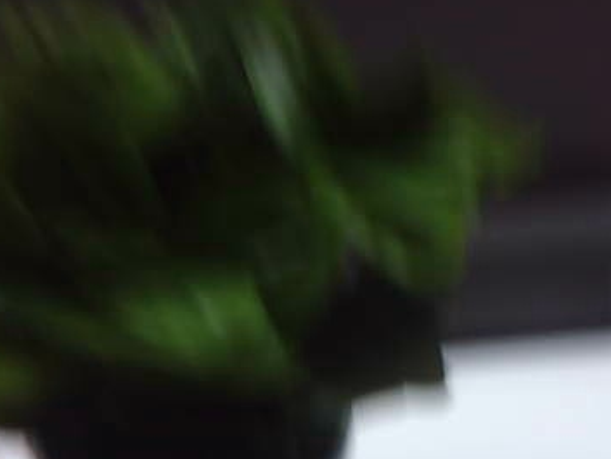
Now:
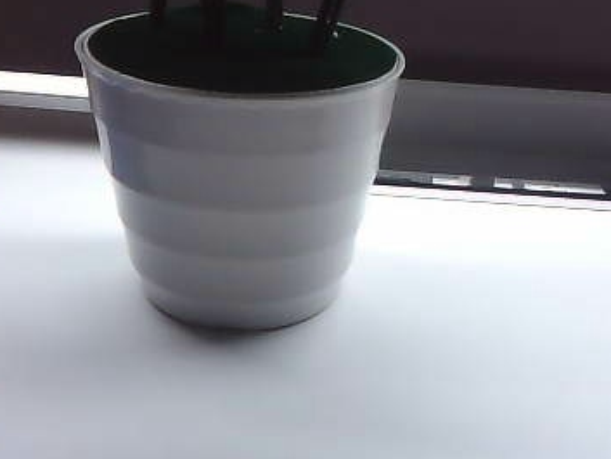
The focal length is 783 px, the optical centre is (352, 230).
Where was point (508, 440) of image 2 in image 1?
out of view
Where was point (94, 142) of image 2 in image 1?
hidden
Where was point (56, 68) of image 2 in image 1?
hidden
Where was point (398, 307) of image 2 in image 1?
out of view
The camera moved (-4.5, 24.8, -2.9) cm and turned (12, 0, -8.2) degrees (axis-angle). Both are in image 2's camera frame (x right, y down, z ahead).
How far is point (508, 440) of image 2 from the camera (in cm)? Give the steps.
Same point in image 1: out of view, so can't triangulate
Estimated depth: about 34.0 cm
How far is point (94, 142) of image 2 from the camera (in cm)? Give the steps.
Same point in image 1: hidden, so can't triangulate
Estimated depth: about 60.9 cm
